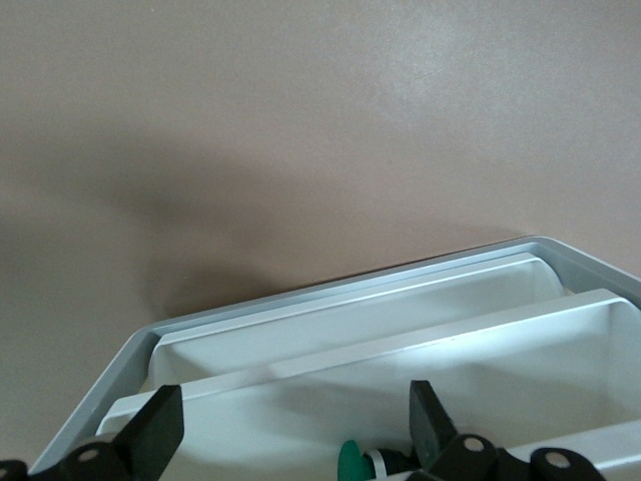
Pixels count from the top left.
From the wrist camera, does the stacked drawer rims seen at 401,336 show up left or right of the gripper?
It's right for the stacked drawer rims seen at 401,336.
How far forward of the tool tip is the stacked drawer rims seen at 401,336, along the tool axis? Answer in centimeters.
2.1 centimeters.
